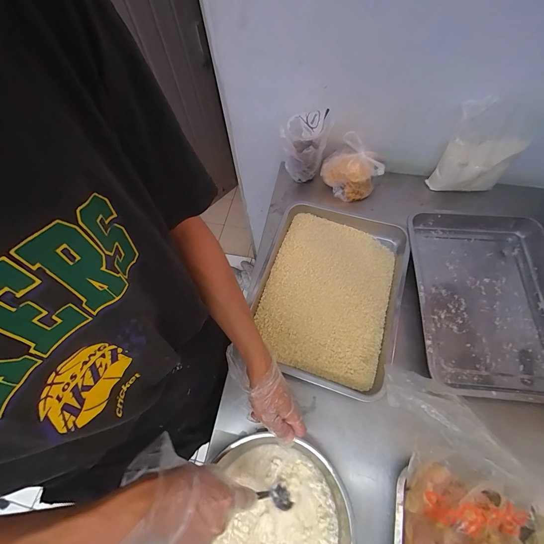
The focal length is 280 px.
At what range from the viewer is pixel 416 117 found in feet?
2.169

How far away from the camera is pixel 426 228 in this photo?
666 mm

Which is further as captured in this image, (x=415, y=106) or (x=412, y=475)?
(x=415, y=106)

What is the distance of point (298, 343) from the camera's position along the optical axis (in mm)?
552

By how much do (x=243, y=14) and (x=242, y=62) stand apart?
95 millimetres

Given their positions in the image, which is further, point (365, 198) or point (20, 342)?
point (365, 198)

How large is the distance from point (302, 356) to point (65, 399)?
1.316 ft

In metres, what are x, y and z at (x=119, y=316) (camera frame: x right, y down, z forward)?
(-0.128, 0.037, 0.236)

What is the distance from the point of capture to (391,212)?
2.236 ft

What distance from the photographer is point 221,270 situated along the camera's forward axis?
1.330 ft

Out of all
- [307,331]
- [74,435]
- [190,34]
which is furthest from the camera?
[190,34]

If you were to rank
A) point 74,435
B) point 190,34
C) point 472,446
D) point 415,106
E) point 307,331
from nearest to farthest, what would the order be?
point 74,435, point 472,446, point 307,331, point 415,106, point 190,34

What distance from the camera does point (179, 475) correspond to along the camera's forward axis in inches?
12.71

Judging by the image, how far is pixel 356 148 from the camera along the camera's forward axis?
639mm

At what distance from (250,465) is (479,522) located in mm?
326

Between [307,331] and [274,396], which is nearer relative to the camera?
[274,396]

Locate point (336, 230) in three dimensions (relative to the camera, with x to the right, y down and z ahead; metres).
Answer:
(0.153, -0.098, 0.669)

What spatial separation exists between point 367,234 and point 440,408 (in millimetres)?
380

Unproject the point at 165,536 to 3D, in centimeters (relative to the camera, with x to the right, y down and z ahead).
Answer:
(-11.0, 27.2, 28.9)

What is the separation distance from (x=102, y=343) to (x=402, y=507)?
1.629 feet

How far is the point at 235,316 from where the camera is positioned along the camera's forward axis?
1.354 feet

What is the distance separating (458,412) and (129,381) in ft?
1.541

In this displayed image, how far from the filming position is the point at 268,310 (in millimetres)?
582
